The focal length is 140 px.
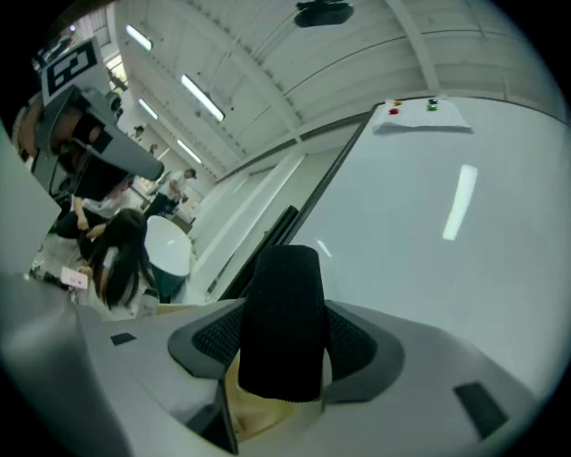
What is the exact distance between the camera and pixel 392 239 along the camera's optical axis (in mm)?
103

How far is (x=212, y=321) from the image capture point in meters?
0.067

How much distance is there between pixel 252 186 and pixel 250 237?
1.577 meters

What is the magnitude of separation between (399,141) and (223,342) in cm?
33.4

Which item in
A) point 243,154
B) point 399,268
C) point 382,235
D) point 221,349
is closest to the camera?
point 221,349

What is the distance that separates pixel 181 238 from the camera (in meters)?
1.932

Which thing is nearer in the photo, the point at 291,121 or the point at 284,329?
the point at 284,329

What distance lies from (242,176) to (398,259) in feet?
11.980

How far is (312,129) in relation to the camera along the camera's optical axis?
1.538 meters

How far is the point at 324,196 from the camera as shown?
0.196 meters

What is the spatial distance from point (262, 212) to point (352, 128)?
1364 millimetres

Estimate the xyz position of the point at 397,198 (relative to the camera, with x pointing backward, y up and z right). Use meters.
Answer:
(-0.122, 0.033, 0.119)

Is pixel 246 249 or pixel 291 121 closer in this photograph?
pixel 246 249

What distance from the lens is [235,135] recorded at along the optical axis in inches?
106.33

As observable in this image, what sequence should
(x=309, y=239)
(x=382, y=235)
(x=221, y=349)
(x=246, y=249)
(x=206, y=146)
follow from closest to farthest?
(x=221, y=349) → (x=382, y=235) → (x=309, y=239) → (x=246, y=249) → (x=206, y=146)

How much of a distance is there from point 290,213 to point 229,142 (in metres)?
3.634

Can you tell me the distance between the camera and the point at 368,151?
0.655 feet

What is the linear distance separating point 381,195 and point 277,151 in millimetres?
2514

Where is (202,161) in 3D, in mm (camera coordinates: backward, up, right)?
(-4538, 2574, -3202)

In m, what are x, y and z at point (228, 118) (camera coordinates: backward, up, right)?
(-2.301, 2.299, -1.179)

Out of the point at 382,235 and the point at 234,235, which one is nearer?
the point at 382,235

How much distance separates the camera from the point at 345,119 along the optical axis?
1.294 m

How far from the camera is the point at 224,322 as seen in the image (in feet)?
0.249
